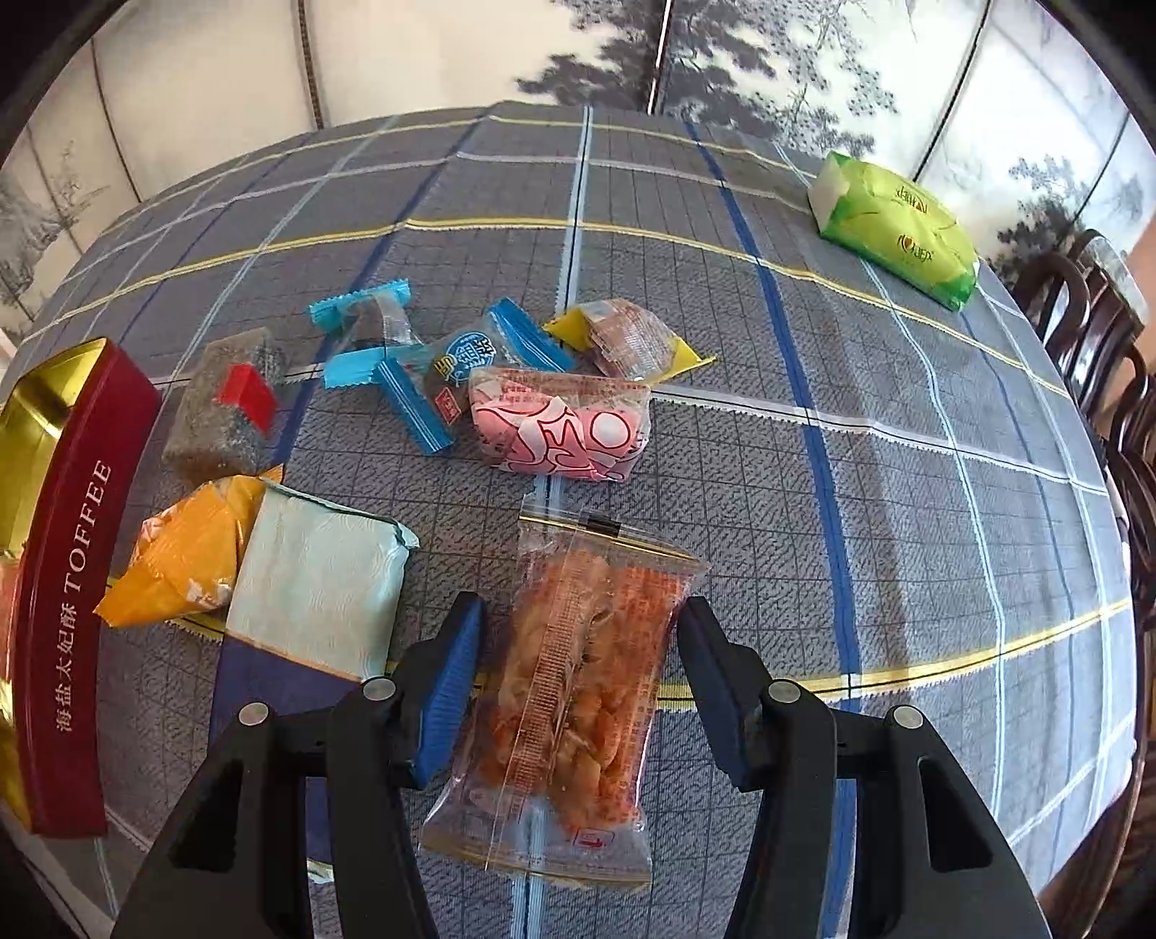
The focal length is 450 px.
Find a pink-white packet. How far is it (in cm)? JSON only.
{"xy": [564, 427], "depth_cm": 11.9}
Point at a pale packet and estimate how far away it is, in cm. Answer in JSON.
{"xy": [318, 586], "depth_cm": 10.9}
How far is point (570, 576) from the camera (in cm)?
11.2
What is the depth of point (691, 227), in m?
0.23
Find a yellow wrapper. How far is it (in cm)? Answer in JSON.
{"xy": [629, 336], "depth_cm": 14.8}
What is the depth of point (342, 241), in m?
0.20
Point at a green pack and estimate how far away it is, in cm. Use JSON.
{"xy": [896, 224], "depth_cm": 20.6}
